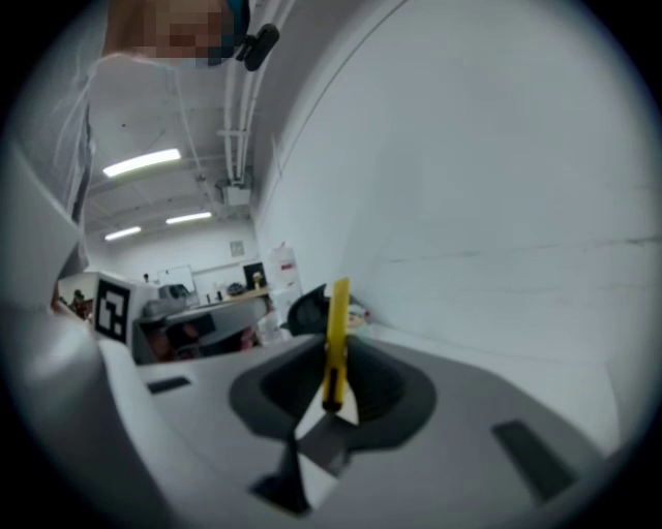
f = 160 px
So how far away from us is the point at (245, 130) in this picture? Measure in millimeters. 1379 mm
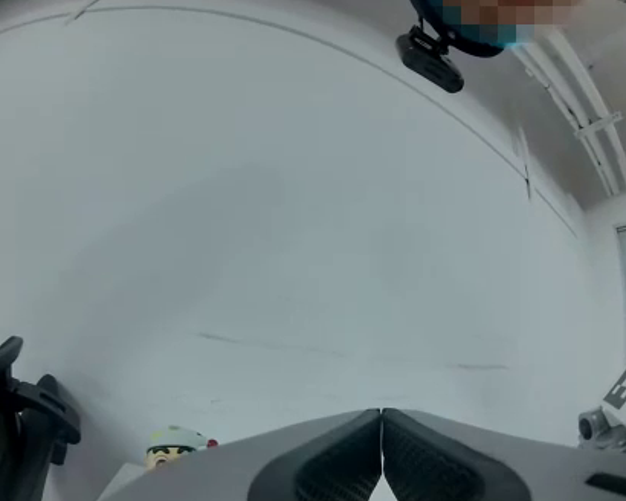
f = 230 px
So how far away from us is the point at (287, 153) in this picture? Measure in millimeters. 639 mm
